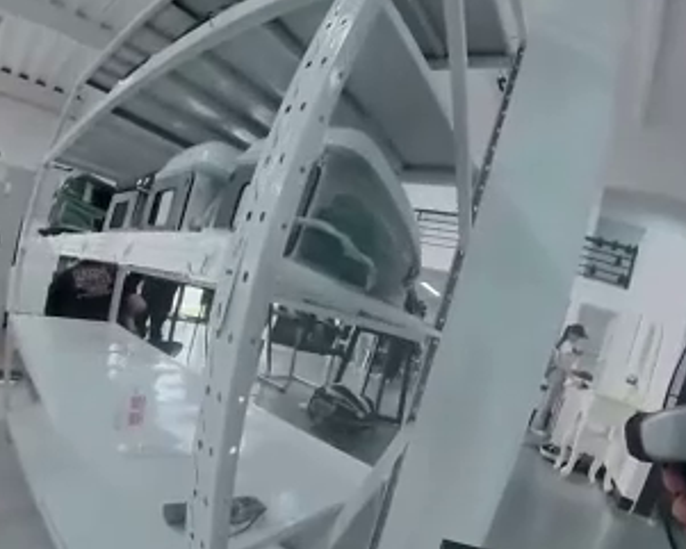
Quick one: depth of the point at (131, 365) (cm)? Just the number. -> 122.5
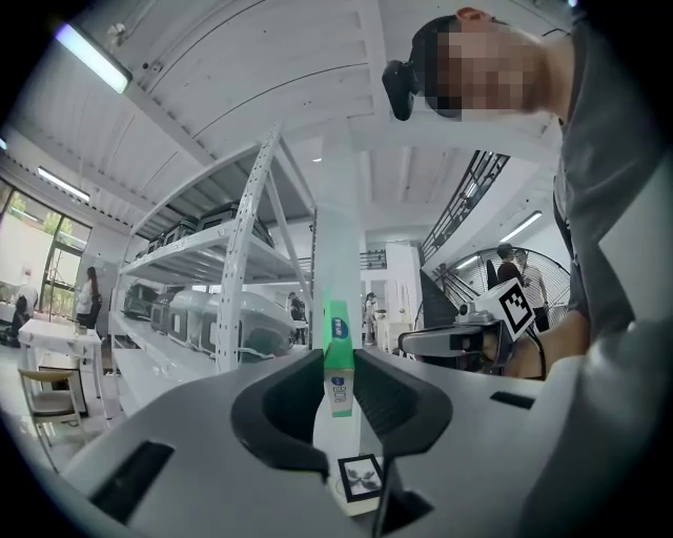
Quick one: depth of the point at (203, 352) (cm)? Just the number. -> 46.3
